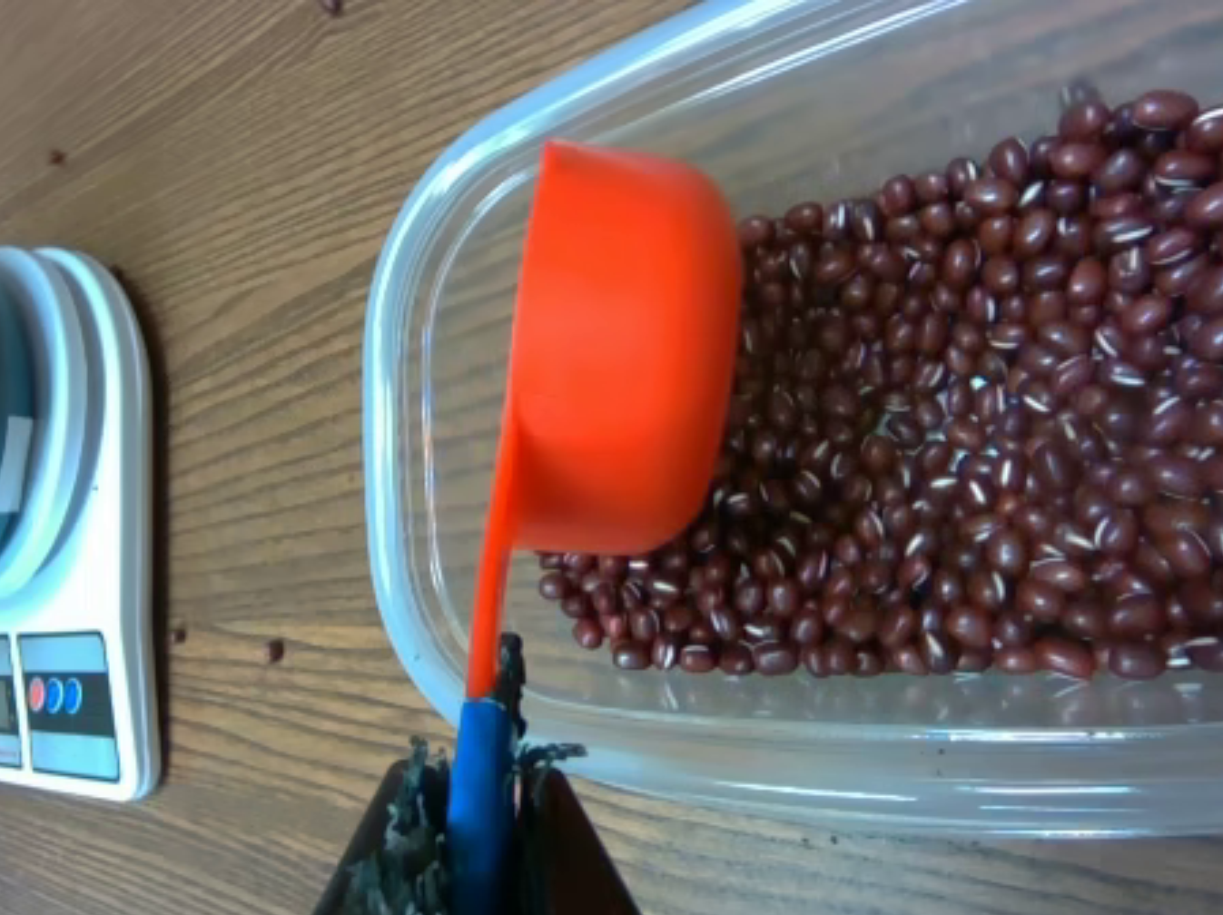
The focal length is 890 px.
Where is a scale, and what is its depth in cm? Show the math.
Pixel: (42, 624)
Edges: (36, 248), (50, 787)
Apparent size = sqrt((50 - 36)^2 + (787 - 248)^2) = 539 px
Physical size: about 21.1 cm
Depth = focal length * physical size / apparent size = 890 * 21.1 / 539 = 34.8 cm
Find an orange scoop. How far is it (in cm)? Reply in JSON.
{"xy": [630, 276], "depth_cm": 11.6}
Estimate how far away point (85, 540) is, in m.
0.326
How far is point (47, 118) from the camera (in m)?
0.427
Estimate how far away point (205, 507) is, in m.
0.323
